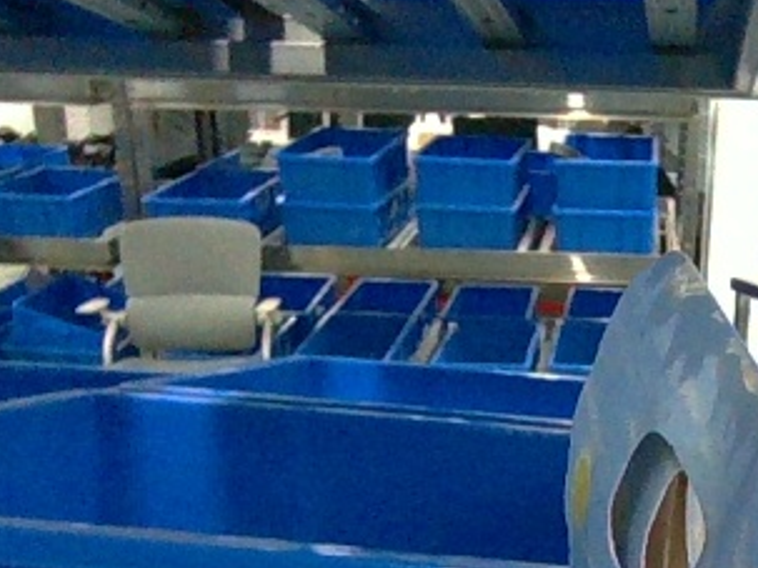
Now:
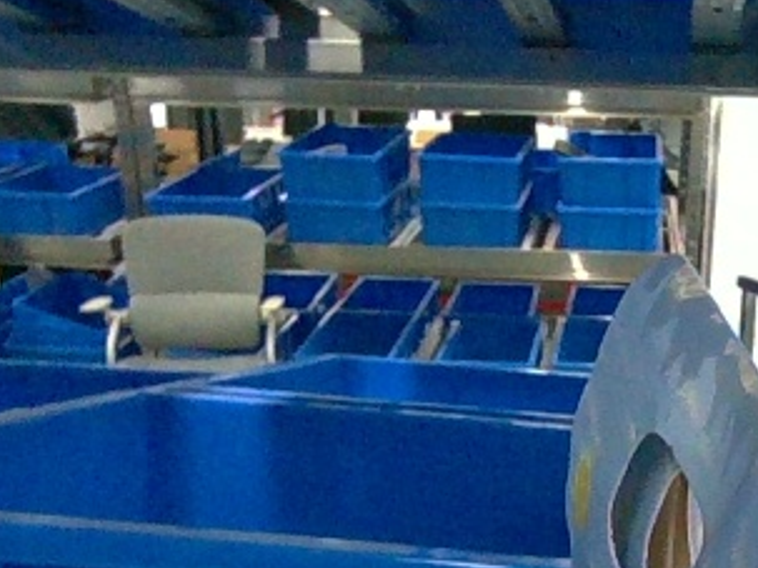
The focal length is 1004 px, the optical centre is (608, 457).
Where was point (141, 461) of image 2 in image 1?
[89, 460]
